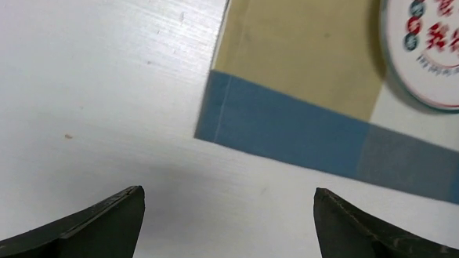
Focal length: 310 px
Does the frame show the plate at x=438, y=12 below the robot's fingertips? No.
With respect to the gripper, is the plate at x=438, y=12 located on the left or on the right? Right.
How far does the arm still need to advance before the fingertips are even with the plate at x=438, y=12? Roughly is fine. Approximately 25 cm.
